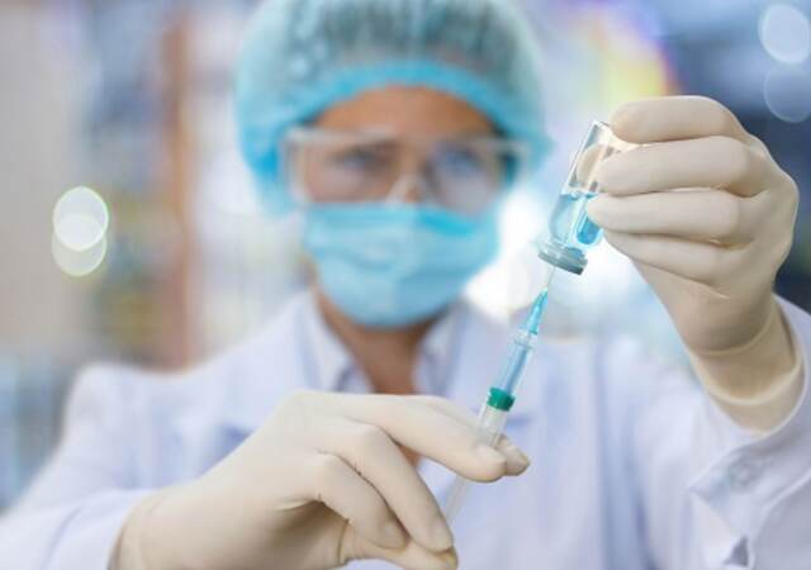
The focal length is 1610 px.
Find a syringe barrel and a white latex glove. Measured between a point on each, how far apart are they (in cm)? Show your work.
Syringe barrel: at (516, 362), depth: about 73.0 cm
White latex glove: at (705, 233), depth: about 71.5 cm
Gap in the image plane: about 10.1 cm
Depth gap = 73.0 - 71.5 = 1.5 cm
Total distance = sqrt(gap in the image plane^2 + depth gap^2) = sqrt(10.1^2 + 1.5^2) = 10.2 cm
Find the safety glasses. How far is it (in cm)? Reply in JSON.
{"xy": [402, 169], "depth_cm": 101.5}
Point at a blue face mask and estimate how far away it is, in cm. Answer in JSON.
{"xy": [395, 257], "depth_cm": 102.2}
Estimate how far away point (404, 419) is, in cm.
74.2
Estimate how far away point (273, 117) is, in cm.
105.6
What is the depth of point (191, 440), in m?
0.98
